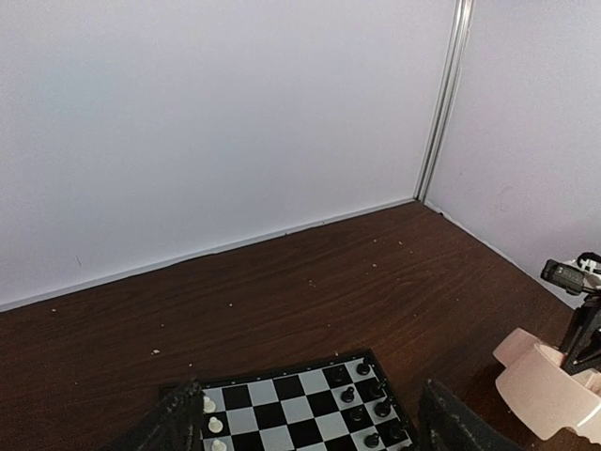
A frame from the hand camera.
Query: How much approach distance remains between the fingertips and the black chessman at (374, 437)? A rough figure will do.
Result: Around 12 cm.
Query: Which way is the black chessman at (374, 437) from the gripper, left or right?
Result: Right.
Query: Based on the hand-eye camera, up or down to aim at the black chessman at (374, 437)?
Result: Down.
